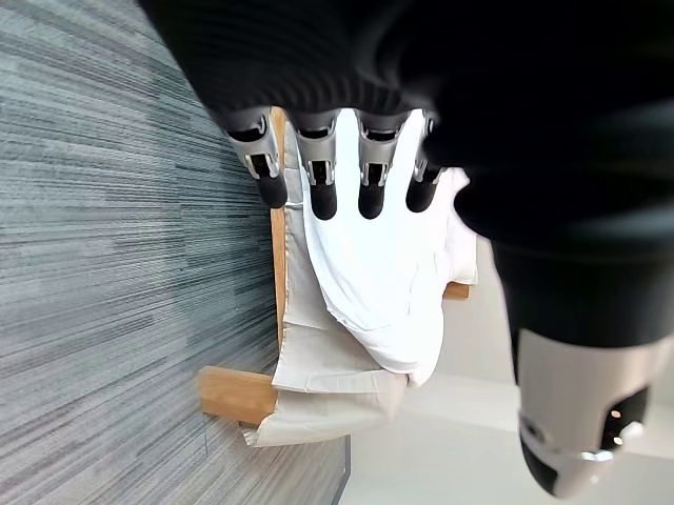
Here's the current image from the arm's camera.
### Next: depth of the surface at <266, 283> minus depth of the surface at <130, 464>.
14.1 inches

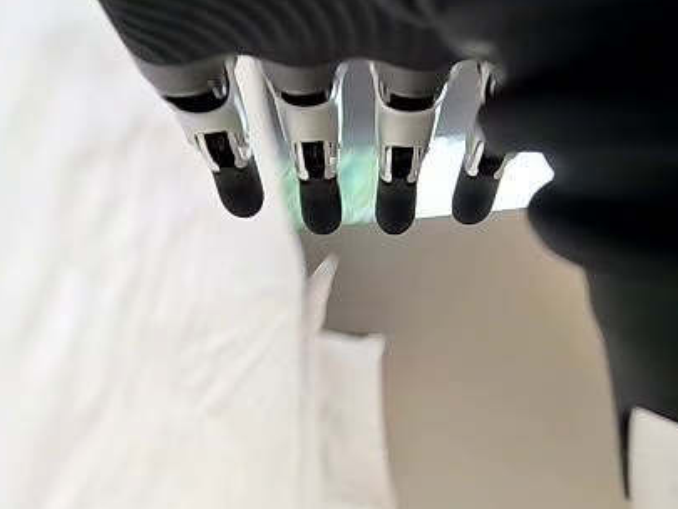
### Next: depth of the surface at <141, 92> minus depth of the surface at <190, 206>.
-4.8 inches

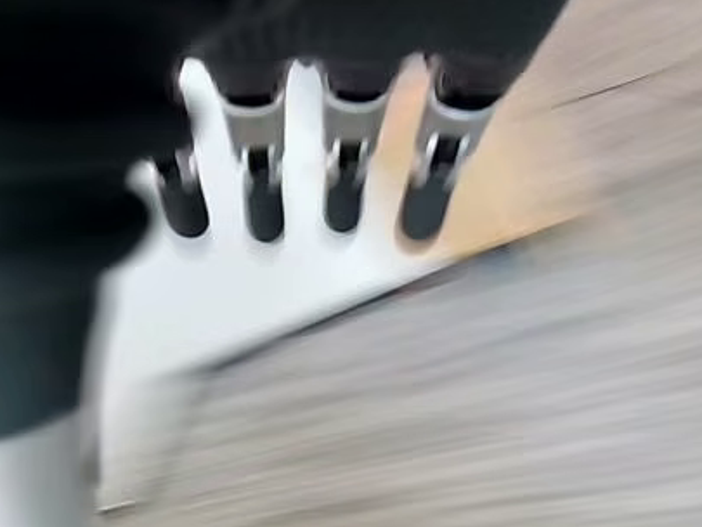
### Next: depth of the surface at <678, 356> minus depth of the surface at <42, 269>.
25.4 inches

